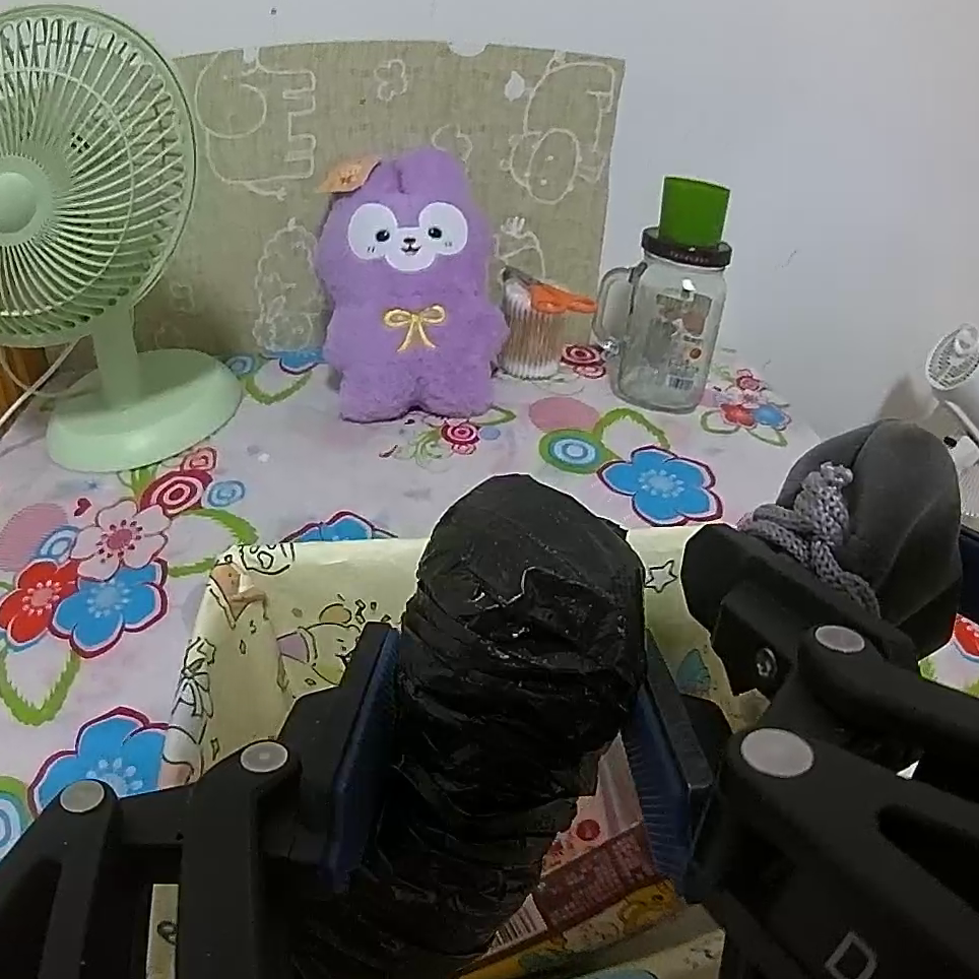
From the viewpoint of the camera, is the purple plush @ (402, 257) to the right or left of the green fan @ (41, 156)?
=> right
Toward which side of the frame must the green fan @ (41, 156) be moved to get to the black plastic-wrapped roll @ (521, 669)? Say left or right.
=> right
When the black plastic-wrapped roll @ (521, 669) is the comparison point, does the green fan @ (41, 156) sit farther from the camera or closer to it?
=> farther
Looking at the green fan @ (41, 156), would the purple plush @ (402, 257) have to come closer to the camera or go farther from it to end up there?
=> closer
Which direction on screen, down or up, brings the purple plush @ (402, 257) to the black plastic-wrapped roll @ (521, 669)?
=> down
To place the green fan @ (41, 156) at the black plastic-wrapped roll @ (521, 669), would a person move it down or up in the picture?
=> down
